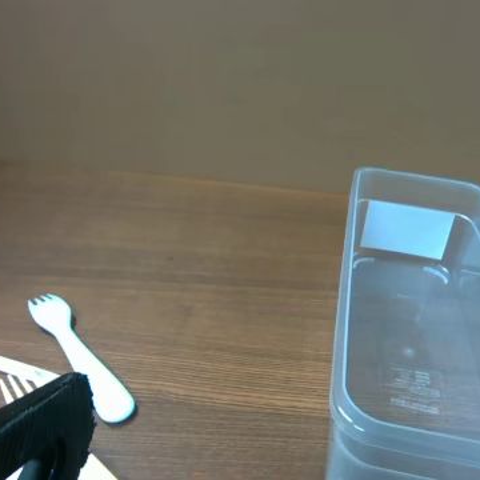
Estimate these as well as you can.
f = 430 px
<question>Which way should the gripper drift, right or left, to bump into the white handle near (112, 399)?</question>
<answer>Left.</answer>
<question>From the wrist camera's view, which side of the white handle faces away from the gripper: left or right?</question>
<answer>Left.</answer>
